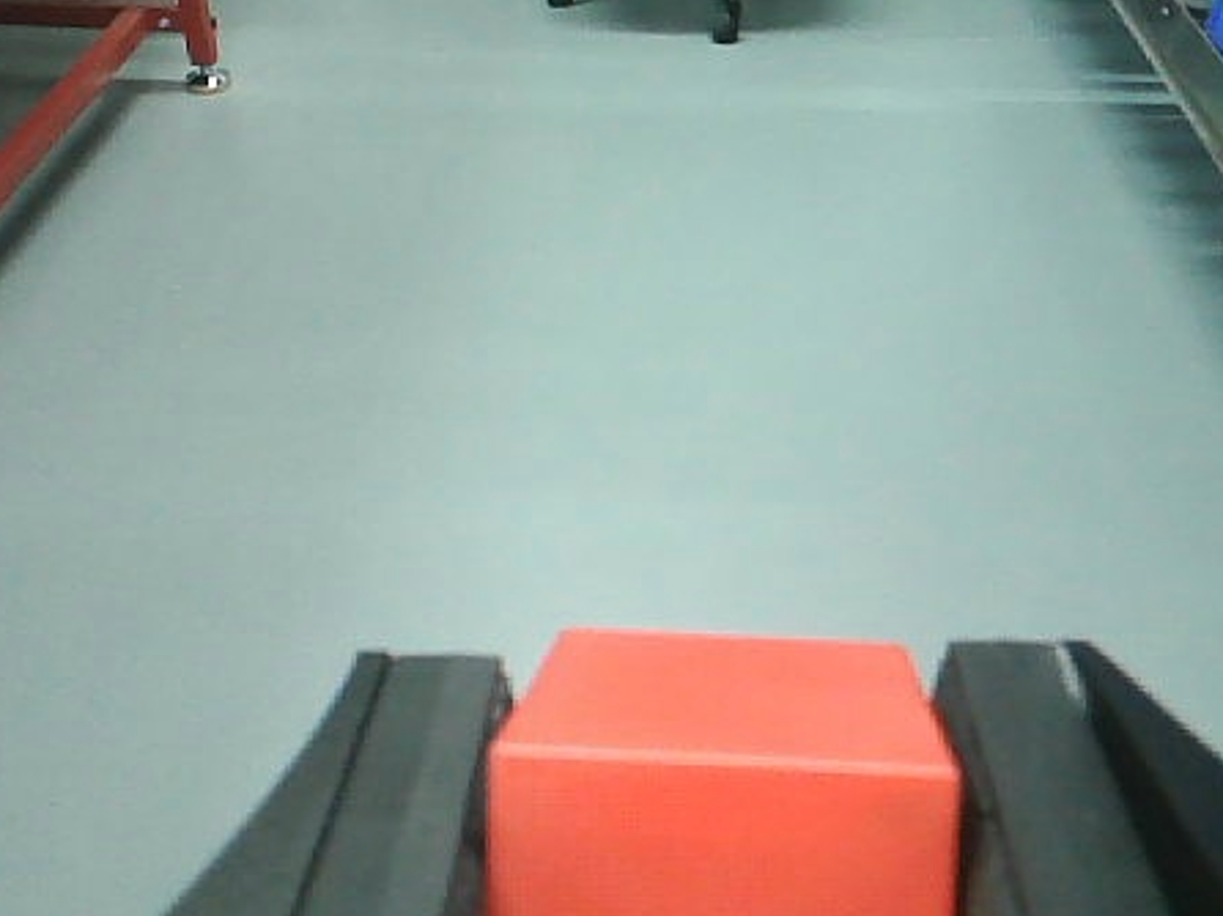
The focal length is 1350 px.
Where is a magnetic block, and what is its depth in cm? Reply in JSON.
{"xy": [722, 813], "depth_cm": 9.6}
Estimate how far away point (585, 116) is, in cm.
232.6
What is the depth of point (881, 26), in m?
2.641
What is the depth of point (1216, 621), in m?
1.455
